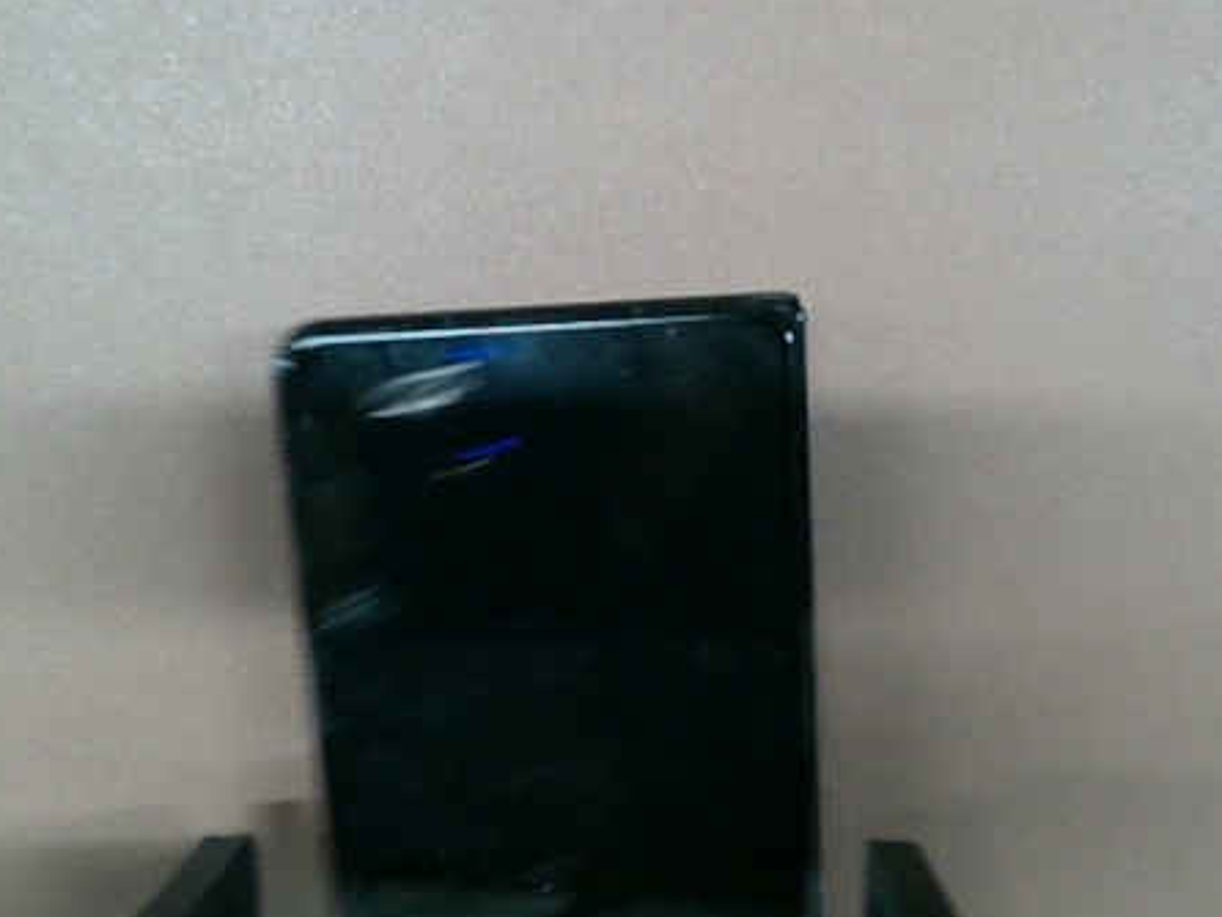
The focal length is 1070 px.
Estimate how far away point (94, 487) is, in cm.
14.9
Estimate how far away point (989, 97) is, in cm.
15.9
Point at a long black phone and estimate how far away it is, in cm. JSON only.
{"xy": [550, 501], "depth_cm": 13.1}
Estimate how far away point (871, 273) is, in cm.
16.1
